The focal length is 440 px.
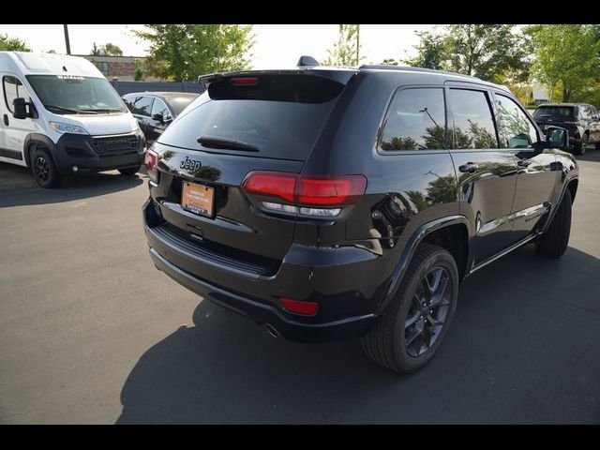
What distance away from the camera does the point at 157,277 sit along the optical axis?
160 inches

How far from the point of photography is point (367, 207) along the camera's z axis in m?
2.17

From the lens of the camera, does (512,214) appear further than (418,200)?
Yes

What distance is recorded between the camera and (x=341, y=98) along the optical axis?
2266mm

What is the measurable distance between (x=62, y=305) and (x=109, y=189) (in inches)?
185

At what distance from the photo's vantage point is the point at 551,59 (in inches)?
926

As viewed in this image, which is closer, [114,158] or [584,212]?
[584,212]

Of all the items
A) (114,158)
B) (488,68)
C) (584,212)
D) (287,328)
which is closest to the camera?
(287,328)

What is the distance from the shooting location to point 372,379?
2.67 m

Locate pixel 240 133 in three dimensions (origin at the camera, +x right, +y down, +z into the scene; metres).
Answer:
(-0.34, -0.52, 2.49)

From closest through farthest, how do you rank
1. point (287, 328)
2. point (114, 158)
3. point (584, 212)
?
point (287, 328) → point (584, 212) → point (114, 158)

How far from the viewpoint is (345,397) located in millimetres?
2508

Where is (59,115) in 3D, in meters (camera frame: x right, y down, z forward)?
(-4.33, -1.97, 7.89)

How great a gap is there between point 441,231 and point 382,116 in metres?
0.91

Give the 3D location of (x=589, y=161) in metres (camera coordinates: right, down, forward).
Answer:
(9.11, -1.99, 13.80)

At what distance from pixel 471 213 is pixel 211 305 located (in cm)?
210

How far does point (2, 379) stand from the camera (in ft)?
8.52

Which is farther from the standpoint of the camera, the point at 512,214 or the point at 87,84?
the point at 87,84

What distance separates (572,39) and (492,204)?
25108 millimetres

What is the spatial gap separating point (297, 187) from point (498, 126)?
2.19m

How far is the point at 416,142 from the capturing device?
2584 millimetres

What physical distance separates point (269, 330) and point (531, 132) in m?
3.17

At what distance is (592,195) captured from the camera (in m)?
8.20
